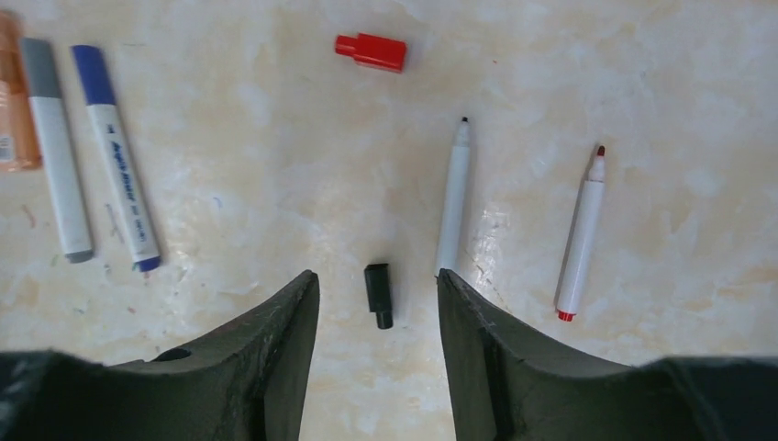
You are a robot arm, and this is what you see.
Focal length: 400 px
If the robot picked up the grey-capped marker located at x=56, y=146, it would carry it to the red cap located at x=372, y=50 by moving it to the right in the frame.
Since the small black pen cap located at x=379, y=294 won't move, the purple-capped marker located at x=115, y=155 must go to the right in the image to meet it.
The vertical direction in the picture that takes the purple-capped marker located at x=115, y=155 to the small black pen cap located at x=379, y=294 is down.
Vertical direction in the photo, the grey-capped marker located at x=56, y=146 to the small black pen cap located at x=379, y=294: down.
